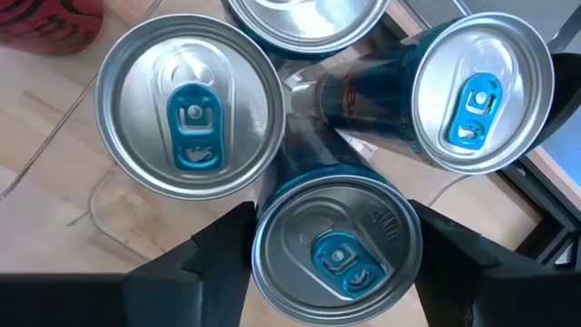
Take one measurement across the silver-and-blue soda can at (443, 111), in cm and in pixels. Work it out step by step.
Real size ≈ 5.0 cm
Edges: (414, 36), (468, 173)
Apparent size = √((468 − 414)² + (173 − 36)²) = 147 px
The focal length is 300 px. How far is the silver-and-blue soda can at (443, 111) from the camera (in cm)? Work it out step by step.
Distance from the camera = focal length × real size / apparent size = 300 × 5.0 / 147 = 10.2 cm
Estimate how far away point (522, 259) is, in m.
0.065
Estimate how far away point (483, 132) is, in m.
0.097
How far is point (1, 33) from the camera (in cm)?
13.4
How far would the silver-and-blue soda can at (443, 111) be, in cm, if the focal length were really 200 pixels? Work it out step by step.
Distance from the camera = focal length × real size / apparent size = 200 × 5.0 / 147 = 6.8 cm
